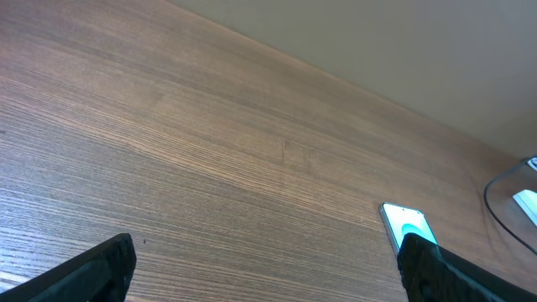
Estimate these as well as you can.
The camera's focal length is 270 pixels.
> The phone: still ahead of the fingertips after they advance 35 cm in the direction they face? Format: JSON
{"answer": false}
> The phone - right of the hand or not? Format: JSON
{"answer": true}
